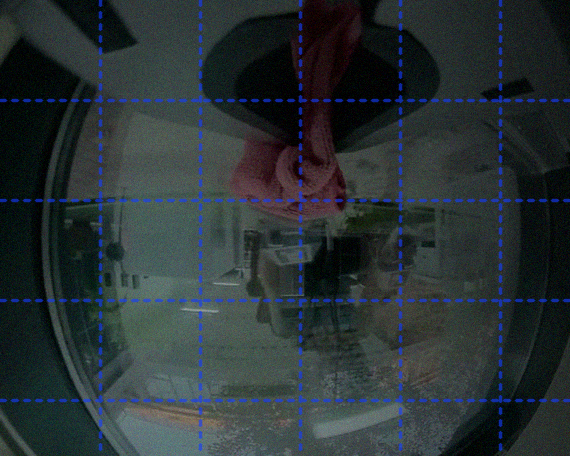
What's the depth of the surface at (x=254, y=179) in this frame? 10.0 cm.
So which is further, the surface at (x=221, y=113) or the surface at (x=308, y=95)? The surface at (x=308, y=95).
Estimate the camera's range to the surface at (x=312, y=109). 9.1 cm.
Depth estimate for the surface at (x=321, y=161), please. 9.1 cm.
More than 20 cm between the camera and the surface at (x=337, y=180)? No.
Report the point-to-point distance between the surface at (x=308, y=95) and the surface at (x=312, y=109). 1.2 cm.
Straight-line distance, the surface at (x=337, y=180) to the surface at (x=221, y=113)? 6.7 cm.
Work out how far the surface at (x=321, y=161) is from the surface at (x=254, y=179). 3.8 cm.
